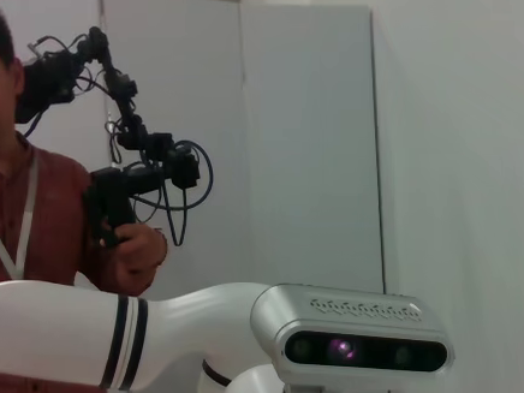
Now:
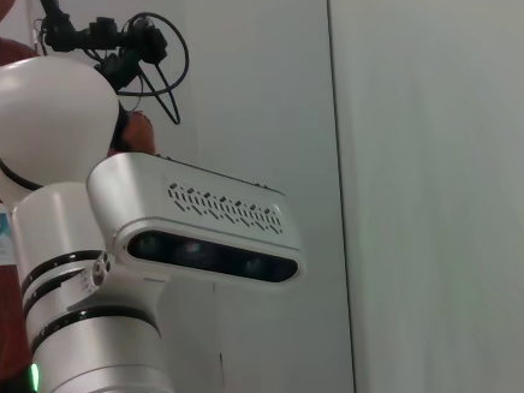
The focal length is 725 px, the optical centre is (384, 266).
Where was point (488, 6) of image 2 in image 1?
[518, 128]
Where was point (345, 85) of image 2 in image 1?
[390, 181]
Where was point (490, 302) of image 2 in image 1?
out of view
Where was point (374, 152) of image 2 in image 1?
[415, 244]
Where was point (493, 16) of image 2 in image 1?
[522, 137]
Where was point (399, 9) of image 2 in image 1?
[440, 120]
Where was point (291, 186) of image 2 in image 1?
[337, 272]
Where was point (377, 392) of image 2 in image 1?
out of view
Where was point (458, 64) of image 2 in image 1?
[491, 175]
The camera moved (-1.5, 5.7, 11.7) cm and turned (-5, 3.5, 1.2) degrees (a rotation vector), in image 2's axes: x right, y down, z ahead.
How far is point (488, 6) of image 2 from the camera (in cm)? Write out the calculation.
Match in image 1: (518, 128)
Lens distortion: small
Without the rotation = (518, 128) rotated by (5, -3.5, -1.2) degrees = (471, 60)
Parallax in y = 60 - 6 = 54 px
Pixels from centre = 60 - 266 = -206 px
Depth = (focal length × move down - pixels from centre × move ahead) / parallax = (725 × 5.7 - (-206) × 11.7) / 54 = (4132.5 - (-2410.2)) / 54 = 6542.7 / 54 = 121.2 cm
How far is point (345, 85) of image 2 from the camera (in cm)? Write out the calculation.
Match in image 1: (390, 181)
Lens distortion: small
Without the rotation = (390, 181) rotated by (5, -3.5, -1.2) degrees = (343, 116)
Parallax in y = 116 - 85 = 31 px
Pixels from centre = 116 - 266 = -150 px
Depth = (focal length × move down - pixels from centre × move ahead) / parallax = (725 × 5.7 - (-150) × 11.7) / 31 = (4132.5 - (-1755)) / 31 = 5887.5 / 31 = 189.9 cm
